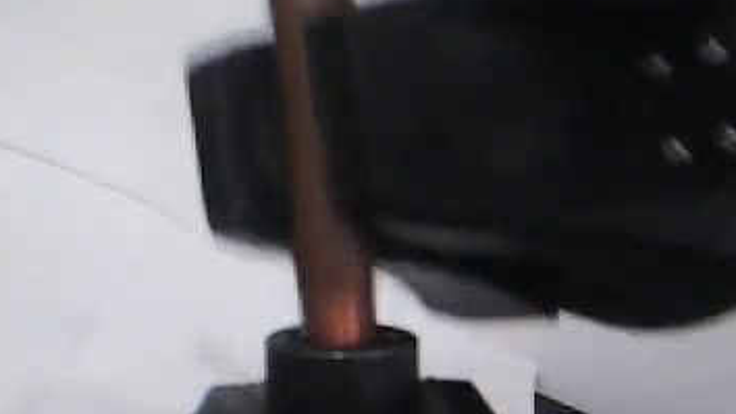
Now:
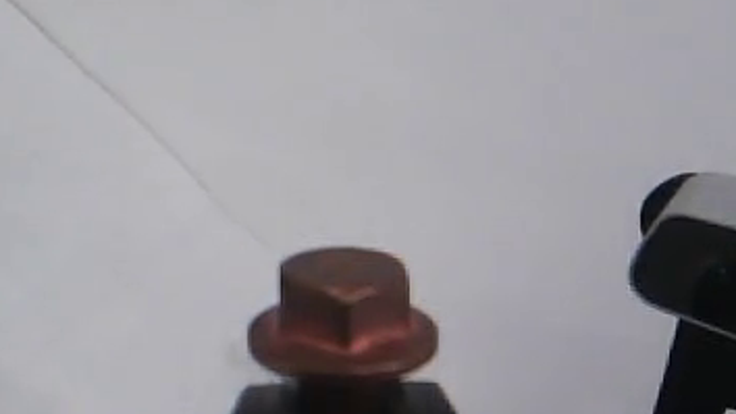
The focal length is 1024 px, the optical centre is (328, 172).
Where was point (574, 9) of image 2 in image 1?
out of view
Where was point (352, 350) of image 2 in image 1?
moved
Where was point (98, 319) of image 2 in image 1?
[59, 372]
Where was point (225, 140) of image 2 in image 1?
[151, 156]
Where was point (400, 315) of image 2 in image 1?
moved
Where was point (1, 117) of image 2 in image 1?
out of view
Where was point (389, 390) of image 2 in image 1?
on the gripper
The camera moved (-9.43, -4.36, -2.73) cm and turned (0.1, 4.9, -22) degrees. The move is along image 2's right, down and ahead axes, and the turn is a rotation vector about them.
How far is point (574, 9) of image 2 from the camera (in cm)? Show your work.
In image 1: out of view, so can't triangulate
Estimated depth ≈ 62.1 cm
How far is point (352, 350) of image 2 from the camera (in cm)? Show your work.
In image 1: it moved, so can't triangulate
Estimated depth ≈ 10.5 cm
